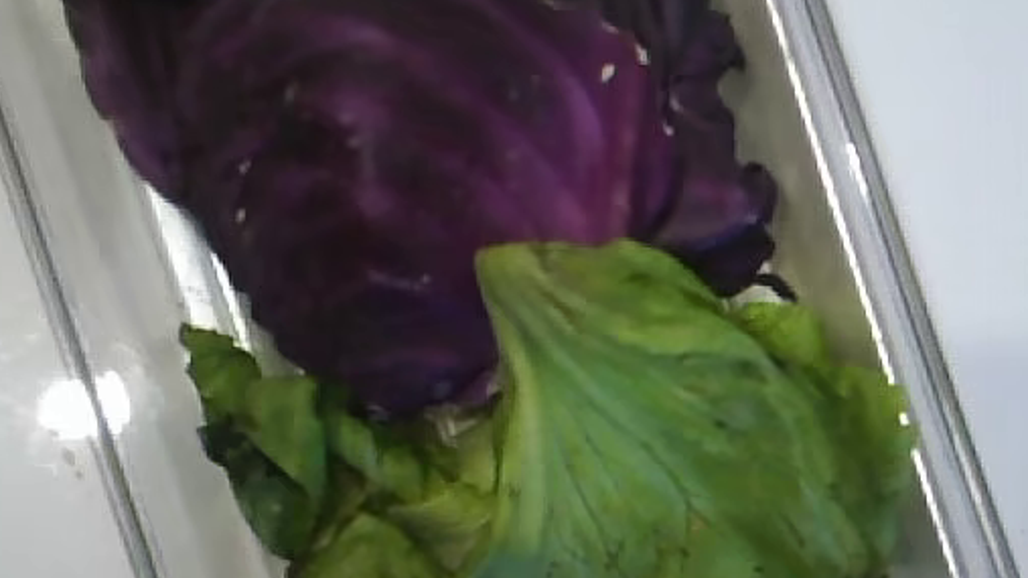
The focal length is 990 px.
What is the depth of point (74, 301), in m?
0.204
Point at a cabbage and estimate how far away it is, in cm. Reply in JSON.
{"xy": [361, 116], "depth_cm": 16.5}
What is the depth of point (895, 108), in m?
0.219
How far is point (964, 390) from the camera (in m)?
0.220
